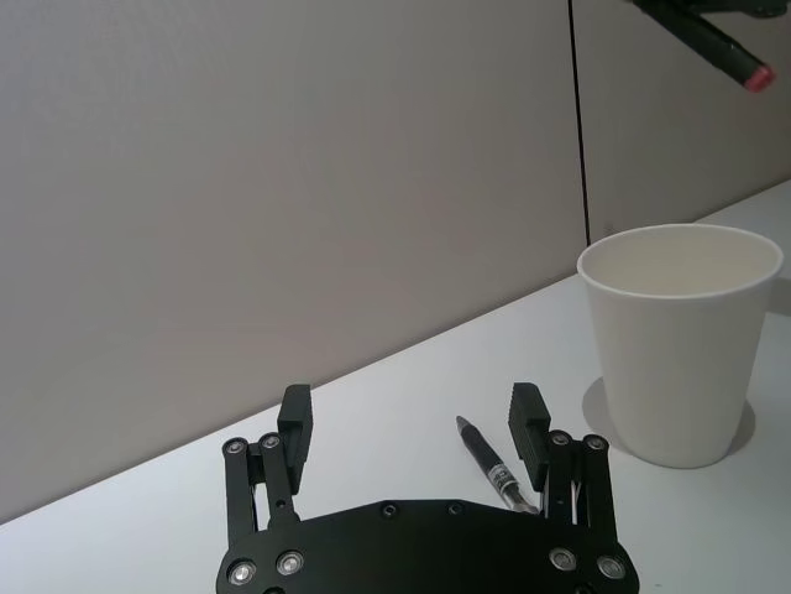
(1) Say how far the black pen at pixel [492, 468] is from the white paper cup at pixel [677, 342].
Options: 2.5 in | 9.4 in | 4.8 in | 1.3 in
Solution: 4.8 in
(2) Length of the white paper cup (longest side)?
Options: 5.0 in | 8.4 in
Solution: 5.0 in
(3) Can you estimate how wide the white paper cup actually is?
Options: 25.7 in | 3.2 in | 12.8 in | 6.4 in
Solution: 3.2 in
(4) The black pen is how far from the camera?
Options: 21.7 in | 84.2 in | 42.8 in | 11.0 in
Solution: 11.0 in
